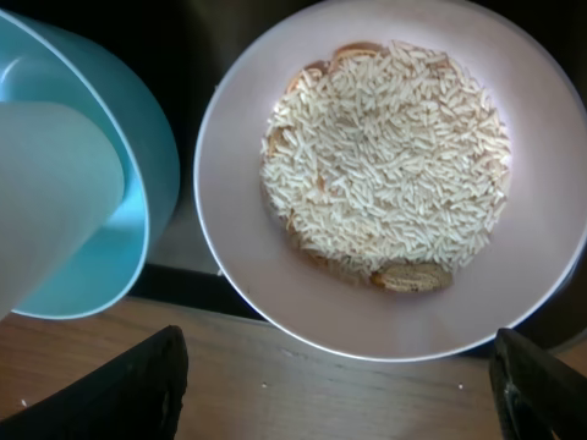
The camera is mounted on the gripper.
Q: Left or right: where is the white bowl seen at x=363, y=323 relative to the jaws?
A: right
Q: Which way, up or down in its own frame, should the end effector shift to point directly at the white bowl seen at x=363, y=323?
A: down
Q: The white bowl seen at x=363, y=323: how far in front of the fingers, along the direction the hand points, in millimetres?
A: approximately 51 millimetres
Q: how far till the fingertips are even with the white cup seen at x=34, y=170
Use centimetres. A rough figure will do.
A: approximately 5 centimetres
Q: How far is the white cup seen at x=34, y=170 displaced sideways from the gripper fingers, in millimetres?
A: 98 millimetres left
